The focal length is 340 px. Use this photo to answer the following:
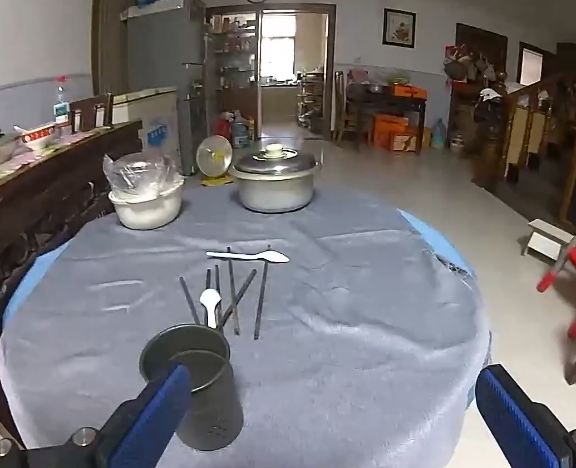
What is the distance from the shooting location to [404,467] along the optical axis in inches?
9.96

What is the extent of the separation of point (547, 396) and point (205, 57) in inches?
165.07

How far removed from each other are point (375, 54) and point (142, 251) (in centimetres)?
473.4

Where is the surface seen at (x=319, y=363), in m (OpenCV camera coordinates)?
(0.034, 0.151, 0.379)

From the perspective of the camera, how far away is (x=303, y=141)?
4.708 m

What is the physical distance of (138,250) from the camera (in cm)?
64.3

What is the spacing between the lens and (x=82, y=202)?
0.800m

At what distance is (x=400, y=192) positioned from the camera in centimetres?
275.6

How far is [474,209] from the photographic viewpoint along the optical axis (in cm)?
245.2

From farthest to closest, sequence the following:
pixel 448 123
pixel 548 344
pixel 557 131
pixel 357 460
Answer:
pixel 448 123, pixel 557 131, pixel 548 344, pixel 357 460

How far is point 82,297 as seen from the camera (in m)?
0.502

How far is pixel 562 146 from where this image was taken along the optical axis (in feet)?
8.622

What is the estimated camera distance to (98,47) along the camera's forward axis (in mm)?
2215

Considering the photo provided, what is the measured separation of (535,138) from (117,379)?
3713 mm

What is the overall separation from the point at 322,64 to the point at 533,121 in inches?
122.36

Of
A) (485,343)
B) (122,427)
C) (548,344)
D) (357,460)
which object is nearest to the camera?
(122,427)

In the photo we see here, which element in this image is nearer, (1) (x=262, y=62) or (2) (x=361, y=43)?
(2) (x=361, y=43)

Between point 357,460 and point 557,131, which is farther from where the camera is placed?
point 557,131

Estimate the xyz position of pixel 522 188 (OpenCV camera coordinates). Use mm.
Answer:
(2061, -451, 2517)

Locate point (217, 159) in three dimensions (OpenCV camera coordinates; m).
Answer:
(-0.609, -0.642, 2.860)

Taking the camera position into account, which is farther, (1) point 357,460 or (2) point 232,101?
(2) point 232,101

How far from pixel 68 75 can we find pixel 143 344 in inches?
95.57

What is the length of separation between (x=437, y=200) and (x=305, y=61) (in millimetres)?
3254
